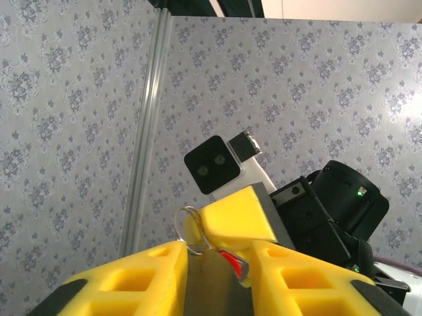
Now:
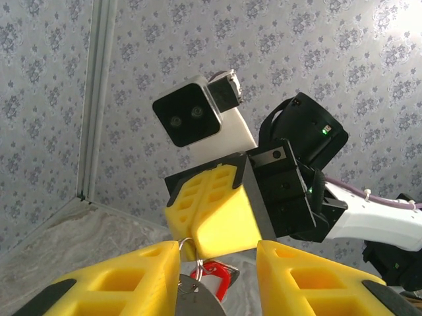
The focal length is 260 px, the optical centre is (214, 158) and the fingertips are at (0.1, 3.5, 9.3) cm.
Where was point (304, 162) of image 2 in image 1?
[343, 229]
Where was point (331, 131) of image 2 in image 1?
[368, 194]
